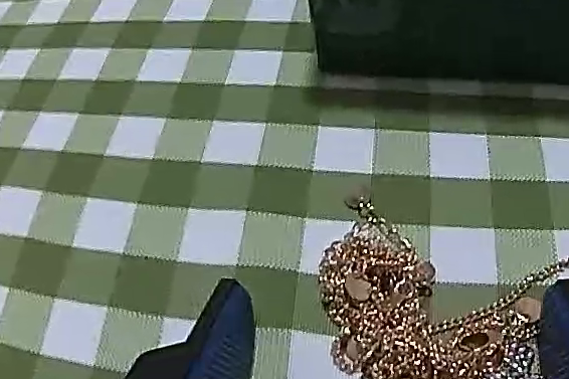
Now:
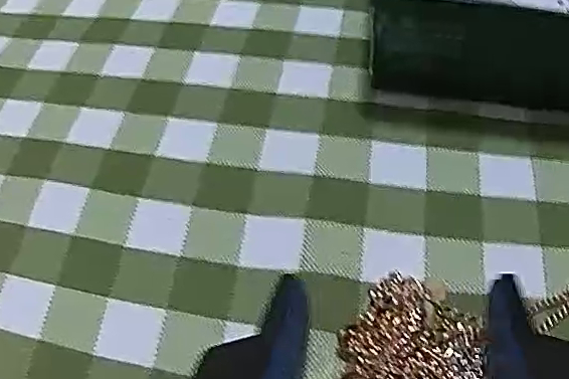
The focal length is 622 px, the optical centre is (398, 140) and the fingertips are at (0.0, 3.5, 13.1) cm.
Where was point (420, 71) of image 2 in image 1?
[369, 51]
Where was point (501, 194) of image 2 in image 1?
[452, 175]
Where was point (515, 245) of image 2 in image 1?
[465, 229]
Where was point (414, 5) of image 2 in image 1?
out of view
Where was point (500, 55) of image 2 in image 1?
[455, 29]
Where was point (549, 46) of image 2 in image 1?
[508, 15]
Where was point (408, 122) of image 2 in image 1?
[356, 104]
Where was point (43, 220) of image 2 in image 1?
[0, 225]
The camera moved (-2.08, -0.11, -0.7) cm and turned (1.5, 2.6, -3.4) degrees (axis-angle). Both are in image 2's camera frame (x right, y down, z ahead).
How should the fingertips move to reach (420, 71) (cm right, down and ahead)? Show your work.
Same point in image 1: (369, 51)
Lens distortion: small
Without the rotation = (369, 51) rotated by (-1.5, -2.6, 3.4) degrees = (346, 65)
Shift in x = 346 - 420 = -74 px
Pixels from centre = 346 - 398 = -52 px
Depth = (focal length * move right - pixels from centre * move ahead) / shift = (622 * (-2.08) - (-52) * (-0.7)) / (-74) = (-1293.76 - 36.4) / (-74) = -1330.16 / (-74) = 18.0 cm
Right of the camera = (x - centre x) * depth / focal length = (420 - 398) * 18.0 / 622 = 0.6 cm
Down from the camera = (y - centre y) * depth / focal length = (71 - 140) * 18.0 / 622 = -2.0 cm
Offset = (right, down, depth) - fingertips = (0.6, -2.0, 18.0) - (0.0, 3.5, 13.1) = (0.6, -5.5, 4.9) cm
Is that point where the fingertips would close? no
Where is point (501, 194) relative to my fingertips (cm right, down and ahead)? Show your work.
Same point in image 1: (452, 175)
Lens distortion: small
Without the rotation = (452, 175) rotated by (-1.5, -2.6, 3.4) degrees = (421, 194)
Shift in x = 421 - 501 = -80 px
Pixels from centre = 421 - 398 = 23 px
Depth = (focal length * move right - pixels from centre * move ahead) / shift = (622 * (-2.08) - 23 * (-0.7)) / (-80) = (-1293.76 - (-16.1)) / (-80) = -1277.66 / (-80) = 16.0 cm
Right of the camera = (x - centre x) * depth / focal length = (501 - 398) * 16.0 / 622 = 2.6 cm
Down from the camera = (y - centre y) * depth / focal length = (194 - 140) * 16.0 / 622 = 1.4 cm
Offset = (right, down, depth) - fingertips = (2.6, 1.4, 16.0) - (0.0, 3.5, 13.1) = (2.6, -2.1, 2.9) cm
Is that point where the fingertips would close? no
